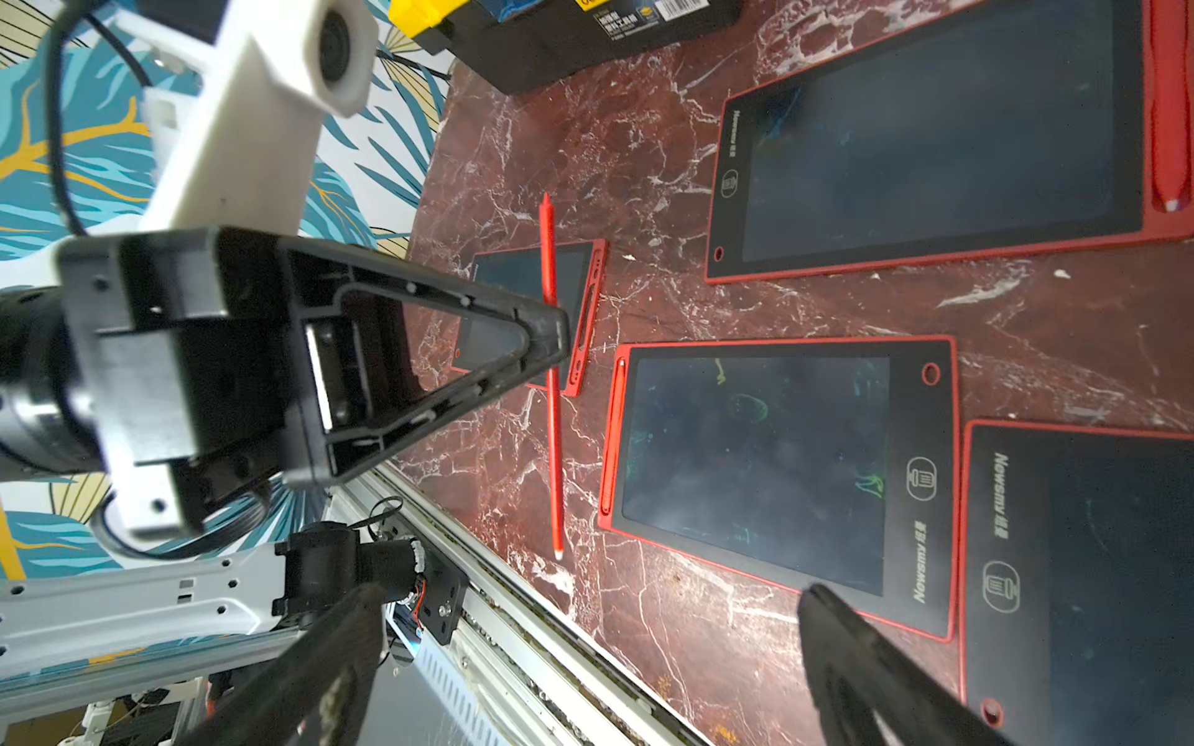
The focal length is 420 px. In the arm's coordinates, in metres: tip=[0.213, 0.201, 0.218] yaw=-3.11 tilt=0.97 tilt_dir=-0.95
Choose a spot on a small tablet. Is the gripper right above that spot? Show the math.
Small tablet: at (781, 449)
Spot straight below the gripper: (809, 545)
Error right in the image ≈ -0.009 m
Error up in the image ≈ 0.053 m
Image right, in the arm's axes = (cos(yaw), sin(yaw)) = (cos(-3.11), sin(-3.11)) = (-1.000, -0.032)
Image up, in the arm's axes = (-sin(yaw), cos(yaw)) = (0.032, -1.000)
Move = error right × image right + error up × image up = -0.009 × (-1.000, -0.032) + 0.053 × (0.032, -1.000) = (0.011, -0.053) m
New position = tip + move = (0.213, 0.201) + (0.011, -0.053) = (0.224, 0.148) m
Distance to move = √(0.011² + (-0.053)²) = 0.054 m
Lined up (within 0.02 m)? 0.054 ≥ 0.02, so no
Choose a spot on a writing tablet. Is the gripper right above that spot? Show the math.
Writing tablet: at (997, 133)
Spot straight below the gripper: (809, 545)
Error right in the image ≈ 0.120 m
Error up in the image ≈ 0.200 m
Image right, in the arm's axes = (cos(yaw), sin(yaw)) = (cos(-3.11), sin(-3.11)) = (-1.000, -0.032)
Image up, in the arm's axes = (-sin(yaw), cos(yaw)) = (0.032, -1.000)
Move = error right × image right + error up × image up = 0.120 × (-1.000, -0.032) + 0.200 × (0.032, -1.000) = (-0.114, -0.204) m
New position = tip + move = (0.213, 0.201) + (-0.114, -0.204) = (0.099, -0.003) m
Distance to move = √((-0.114)² + (-0.204)²) = 0.234 m
Lined up (within 0.02 m)? 0.234 ≥ 0.02, so no
